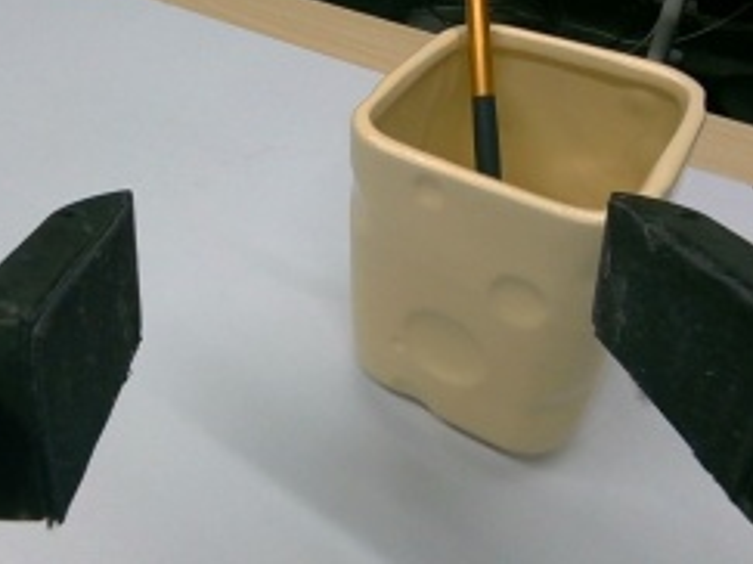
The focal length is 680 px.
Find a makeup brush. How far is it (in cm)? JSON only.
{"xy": [484, 97], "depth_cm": 21.3}
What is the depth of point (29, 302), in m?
0.068
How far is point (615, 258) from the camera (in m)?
0.095
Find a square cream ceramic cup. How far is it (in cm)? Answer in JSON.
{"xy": [475, 246], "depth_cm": 16.9}
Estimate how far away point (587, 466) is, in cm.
21.7
